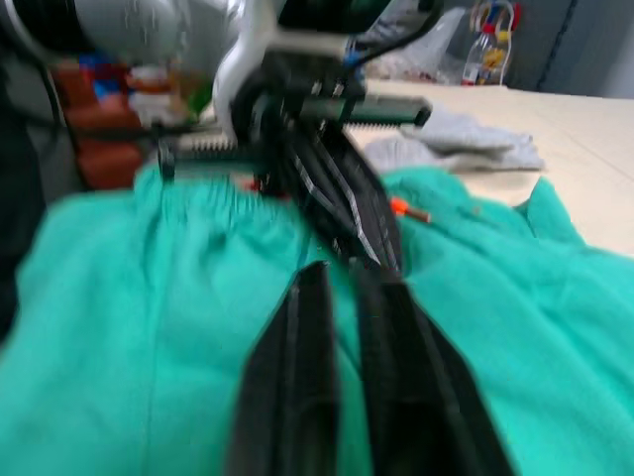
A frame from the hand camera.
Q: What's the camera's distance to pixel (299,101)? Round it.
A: around 6 in
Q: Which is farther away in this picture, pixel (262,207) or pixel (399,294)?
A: pixel (262,207)
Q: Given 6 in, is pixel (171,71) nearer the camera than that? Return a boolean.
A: false
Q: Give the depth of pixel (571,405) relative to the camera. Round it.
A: around 4 in
